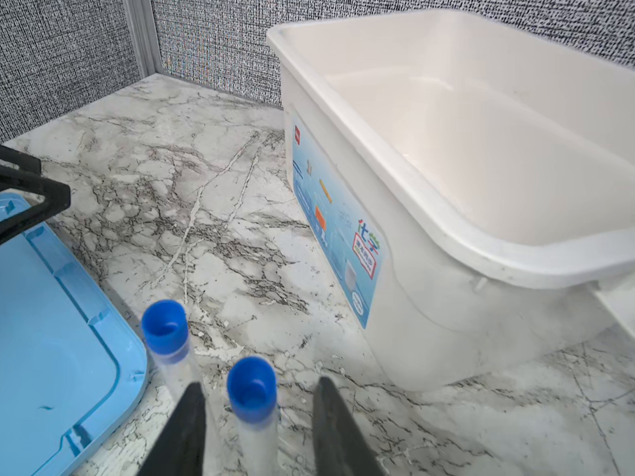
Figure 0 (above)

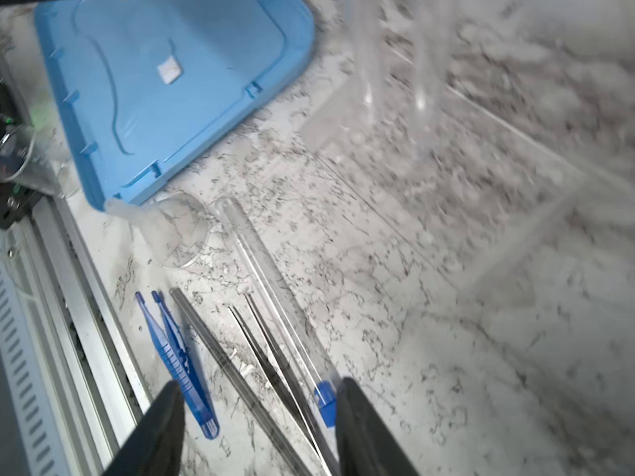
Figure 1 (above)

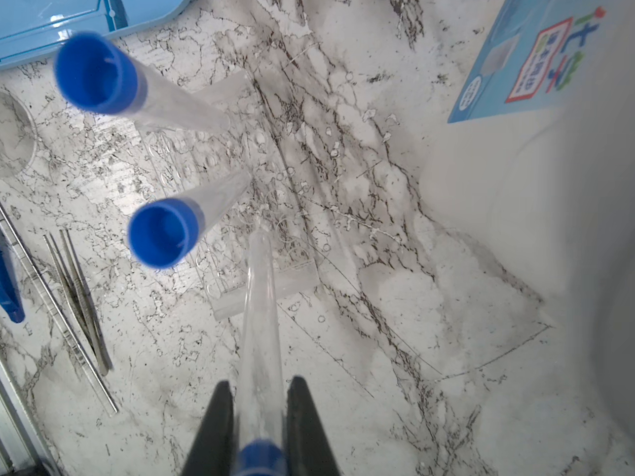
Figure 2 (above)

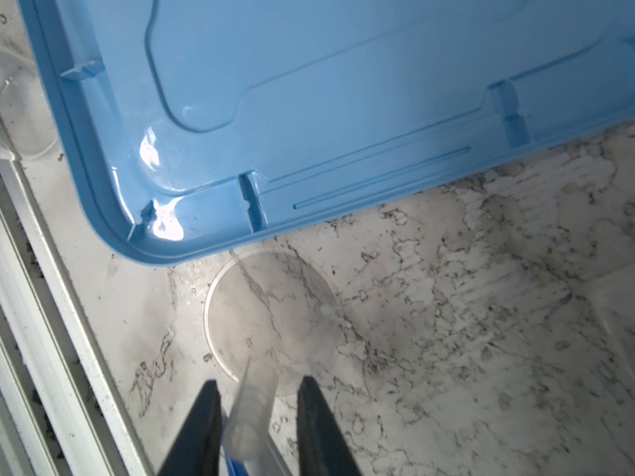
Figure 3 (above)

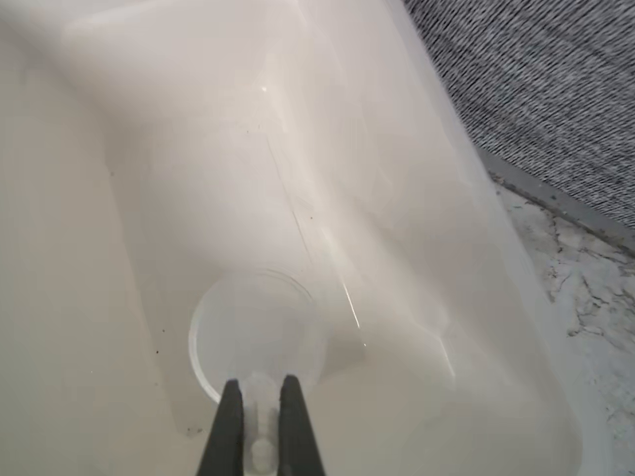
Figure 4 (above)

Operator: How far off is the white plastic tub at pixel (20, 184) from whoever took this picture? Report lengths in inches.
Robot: 5.9 in or so.
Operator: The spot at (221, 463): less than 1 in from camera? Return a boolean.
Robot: False
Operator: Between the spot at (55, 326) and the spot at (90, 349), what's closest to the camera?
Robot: the spot at (55, 326)
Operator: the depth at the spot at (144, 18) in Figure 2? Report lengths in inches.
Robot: Estimated at 7.6 in.
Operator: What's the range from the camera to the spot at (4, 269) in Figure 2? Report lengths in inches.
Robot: Approximately 8.9 in.
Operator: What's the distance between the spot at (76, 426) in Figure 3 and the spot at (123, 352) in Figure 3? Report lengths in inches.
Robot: approx 1.8 in
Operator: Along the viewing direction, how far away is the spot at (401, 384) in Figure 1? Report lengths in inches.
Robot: I'd say 8.3 in.
